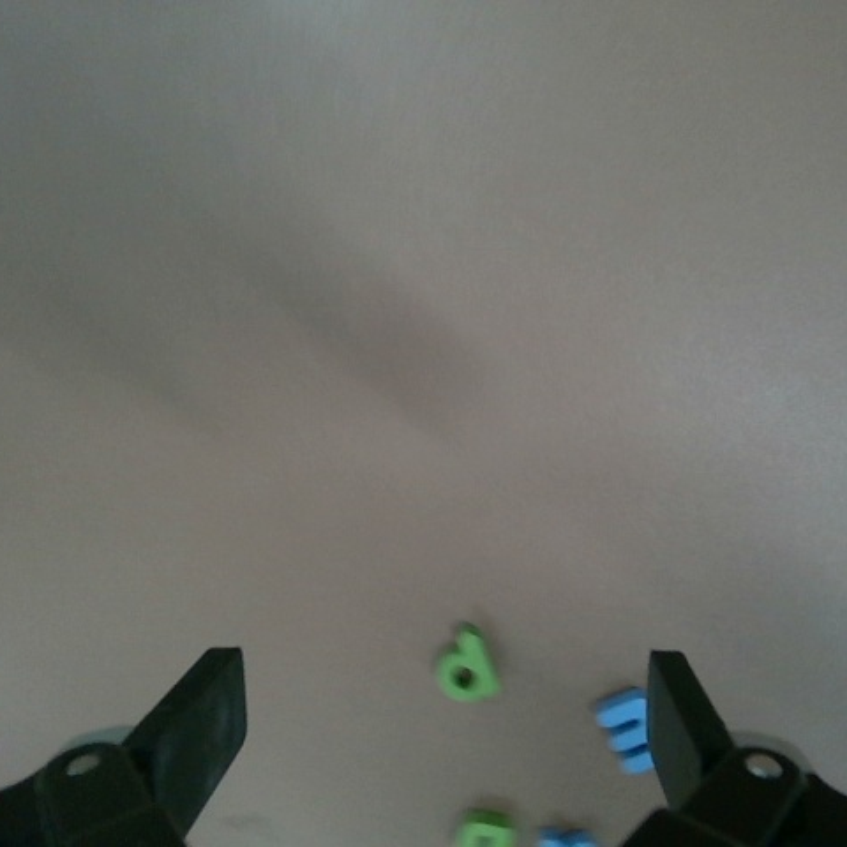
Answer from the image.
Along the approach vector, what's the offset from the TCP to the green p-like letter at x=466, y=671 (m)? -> 0.146 meters.
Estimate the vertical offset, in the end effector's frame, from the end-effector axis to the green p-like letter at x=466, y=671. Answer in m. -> 0.062 meters down.
